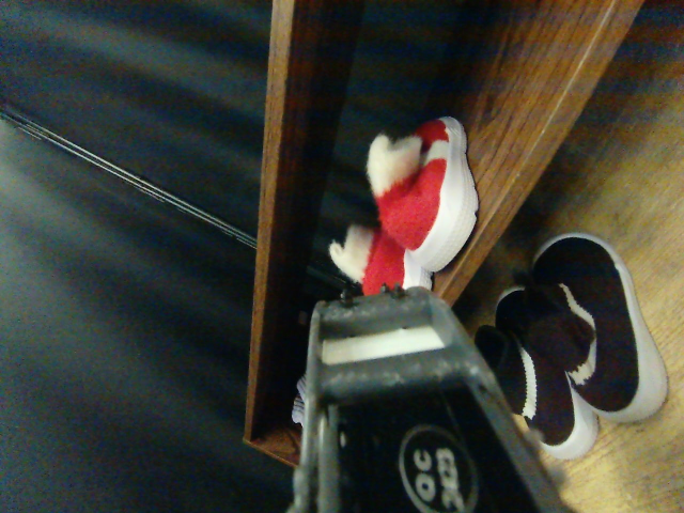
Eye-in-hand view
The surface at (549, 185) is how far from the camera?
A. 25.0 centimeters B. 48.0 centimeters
A.

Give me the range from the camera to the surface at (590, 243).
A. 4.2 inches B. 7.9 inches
B.

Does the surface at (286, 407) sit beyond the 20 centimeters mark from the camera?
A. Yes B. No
A.

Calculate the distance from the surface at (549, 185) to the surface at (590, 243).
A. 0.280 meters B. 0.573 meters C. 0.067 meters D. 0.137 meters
C.

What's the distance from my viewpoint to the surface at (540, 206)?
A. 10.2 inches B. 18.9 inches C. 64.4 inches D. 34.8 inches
A.

